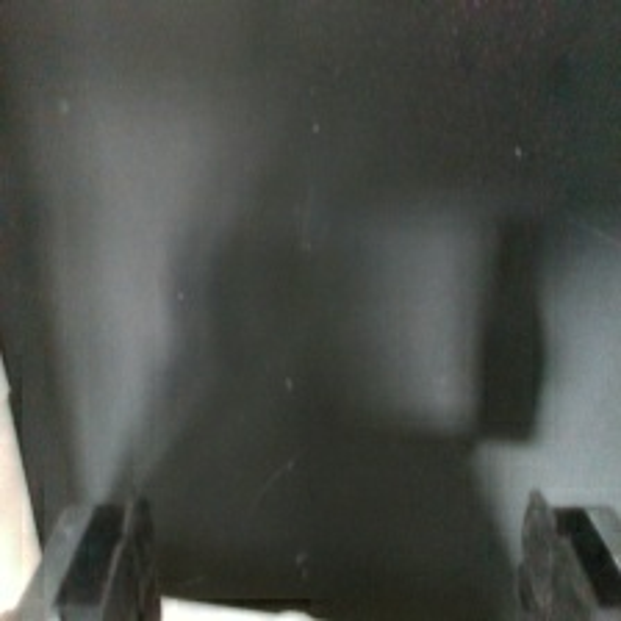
1. Find the depth of the surface at column 192, row 81. A rough figure will do. Use a full sentence.
The photo places the surface at column 192, row 81 at a depth of 3 inches.
2. How far apart, point to point, are the surface at column 295, row 123 and the surface at column 517, row 406? A rough figure will do. Use a full sentence.
The straight-line distance between the surface at column 295, row 123 and the surface at column 517, row 406 is 2 inches.
3. Depth estimate for the surface at column 503, row 76, please. A rough figure will do. Use a full sentence.
From where the picture was taken, the surface at column 503, row 76 is about 3 inches away.
4. Can you measure the surface at column 439, row 334 to the surface at column 192, row 81? A rough figure will do. Use a full sentence.
As the crow flies, the surface at column 439, row 334 to the surface at column 192, row 81 is 2 inches.
5. I want to know how far the surface at column 517, row 406 is from the camera. A rough figure will do. Use a full sentence.
In this image, the depth of the surface at column 517, row 406 is roughly 4 inches.
